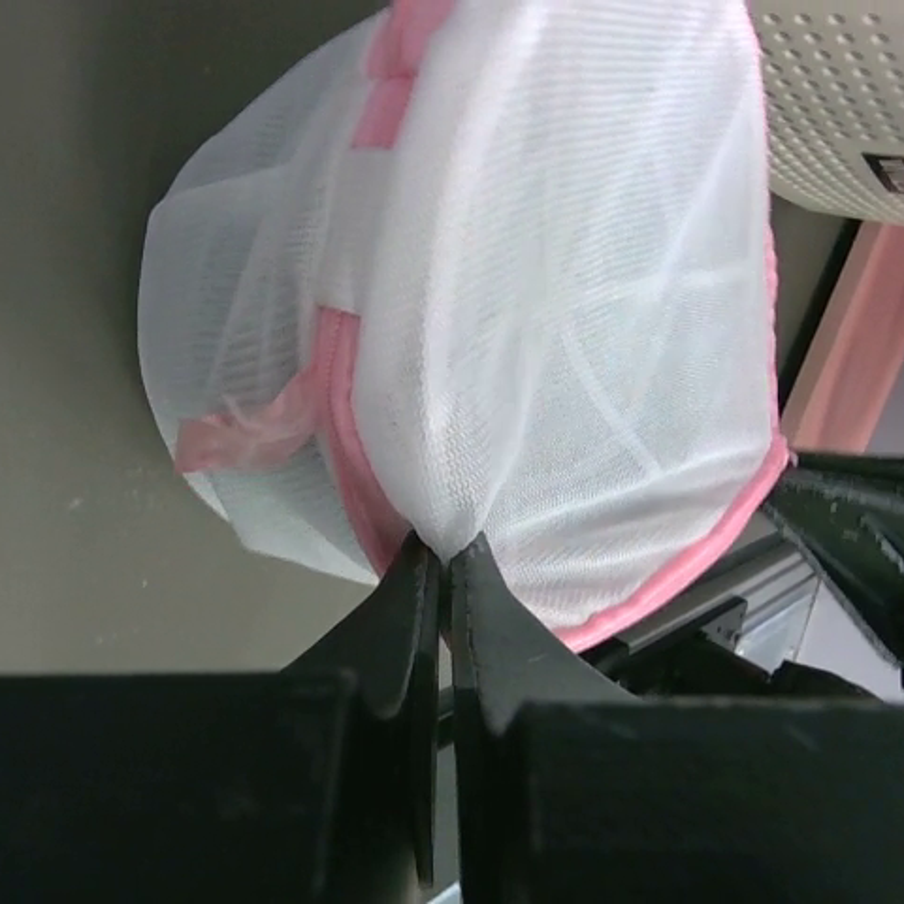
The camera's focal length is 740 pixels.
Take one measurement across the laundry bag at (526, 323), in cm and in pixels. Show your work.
Actual size ≈ 18.1 cm
Endpoints: (140, 323), (771, 323)
Size in the image = 771 − 140 = 631 px
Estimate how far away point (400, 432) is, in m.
0.124
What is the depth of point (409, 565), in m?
0.119
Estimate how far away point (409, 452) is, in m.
0.125
